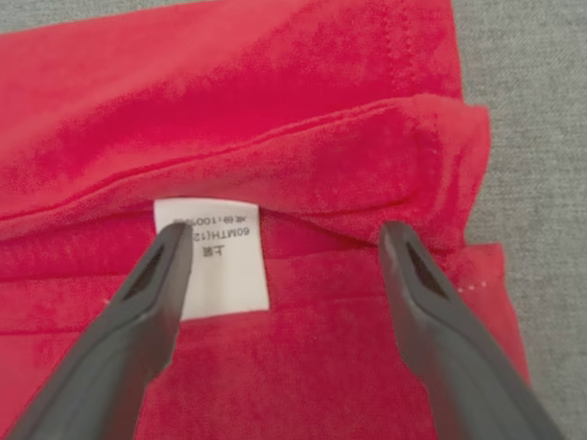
<question>In this picture, how far from the camera is the surface at (93, 364) in centimeters? Reply in plain English.</question>
<answer>Approximately 7.3 centimeters.</answer>
<question>What depth would a depth sensor at the camera report for the surface at (283, 362) in centimeters? Reply in plain English.</question>
<answer>Close to 11.4 centimeters.</answer>
<question>Camera distance of the surface at (56, 177) in centimeters? Reply in plain English.</question>
<answer>It's about 11.5 centimeters away.</answer>
<question>Between the surface at (529, 7) and the surface at (18, 105), how far is it in centimeters? Reply in plain English.</question>
<answer>My estimate is 14.5 centimeters.</answer>
<question>What's the distance to the surface at (18, 105) from the camera position in centimeters? Reply in plain English.</question>
<answer>It's about 12.3 centimeters away.</answer>
<question>So is the surface at (529, 7) further from the camera than 20 centimeters, would you say? Reply YES or NO.</question>
<answer>NO</answer>
